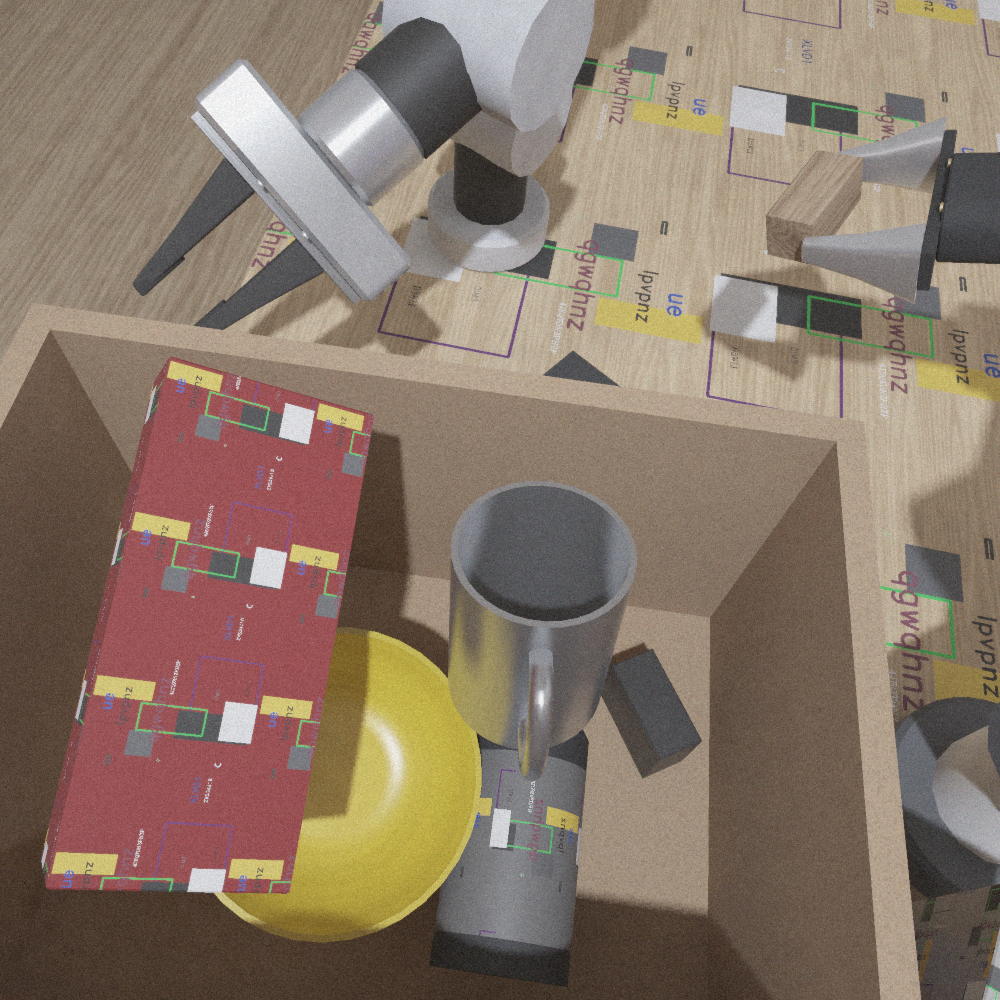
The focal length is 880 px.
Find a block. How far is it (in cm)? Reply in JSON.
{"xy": [814, 203], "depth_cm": 45.3}
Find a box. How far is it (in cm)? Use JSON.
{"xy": [211, 642], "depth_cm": 32.7}
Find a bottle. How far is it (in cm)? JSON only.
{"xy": [517, 870], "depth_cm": 41.8}
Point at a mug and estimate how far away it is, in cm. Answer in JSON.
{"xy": [539, 578], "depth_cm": 45.0}
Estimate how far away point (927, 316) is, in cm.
75.5
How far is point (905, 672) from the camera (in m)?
0.591
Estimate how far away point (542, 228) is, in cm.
73.5
